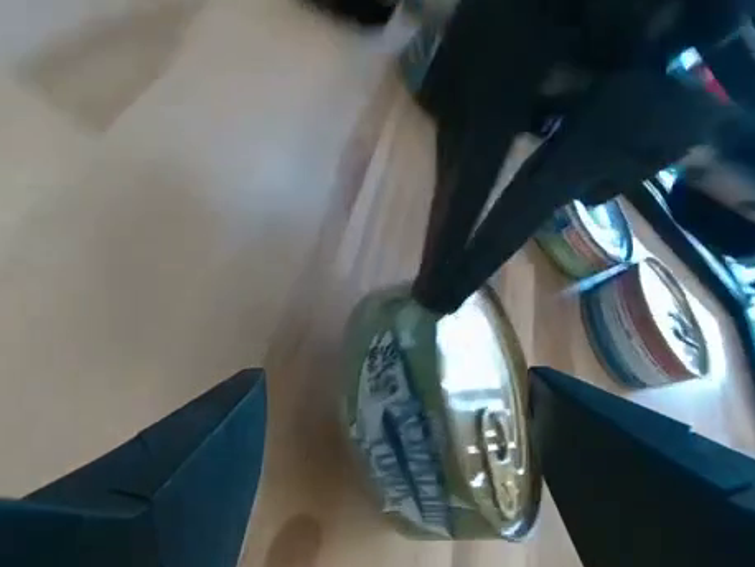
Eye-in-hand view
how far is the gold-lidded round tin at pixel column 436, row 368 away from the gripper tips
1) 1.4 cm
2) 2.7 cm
2) 2.7 cm
